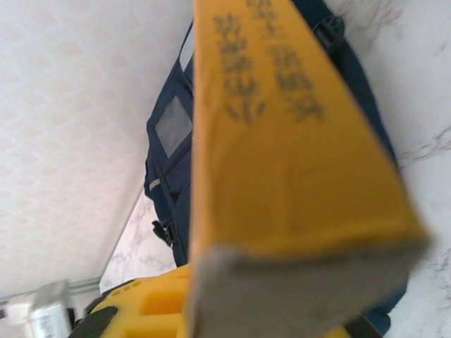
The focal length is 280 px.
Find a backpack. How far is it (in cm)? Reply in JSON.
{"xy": [170, 123], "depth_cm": 48.0}
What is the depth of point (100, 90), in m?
0.458
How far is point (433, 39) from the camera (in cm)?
22.2
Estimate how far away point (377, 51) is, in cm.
25.5
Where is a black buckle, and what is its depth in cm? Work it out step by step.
Location: (329, 31)
Edge pixels: (323, 19), (340, 44)
Size in pixels = sqrt((340 - 323)^2 + (44 - 19)^2) = 30 px
True size ≈ 2.8 cm
Depth = focal length * true size / size in pixels = 280 * 2.8 / 30 = 26.1 cm
